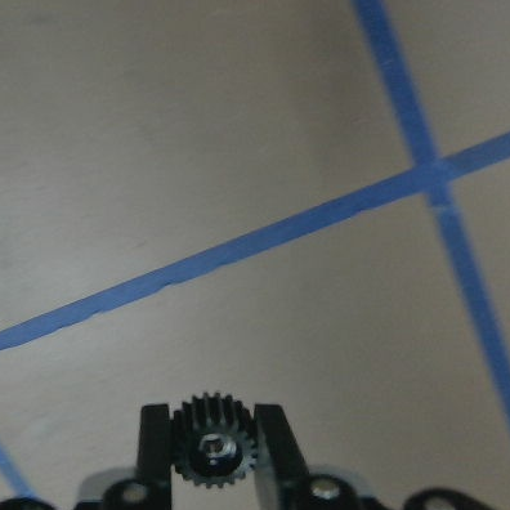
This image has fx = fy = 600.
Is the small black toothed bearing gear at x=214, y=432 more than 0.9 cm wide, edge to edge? Yes.
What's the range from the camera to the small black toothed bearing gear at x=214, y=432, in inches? Roughly 5.6 in.
